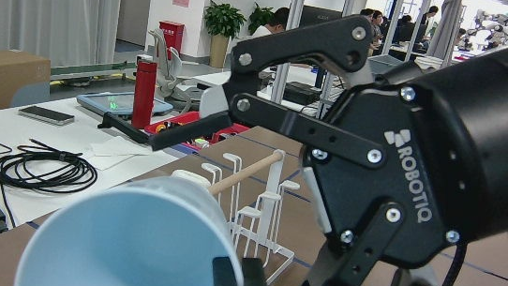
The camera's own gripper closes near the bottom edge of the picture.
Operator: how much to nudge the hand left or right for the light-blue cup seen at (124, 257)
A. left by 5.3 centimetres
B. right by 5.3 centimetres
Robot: A.
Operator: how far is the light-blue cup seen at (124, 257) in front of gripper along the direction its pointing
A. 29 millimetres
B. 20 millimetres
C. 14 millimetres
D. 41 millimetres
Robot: D.
